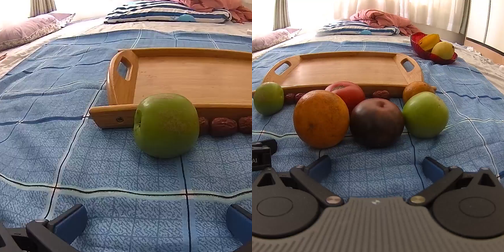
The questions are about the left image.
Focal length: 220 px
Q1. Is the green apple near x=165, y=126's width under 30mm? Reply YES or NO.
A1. NO.

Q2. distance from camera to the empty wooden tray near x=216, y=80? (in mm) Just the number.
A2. 311

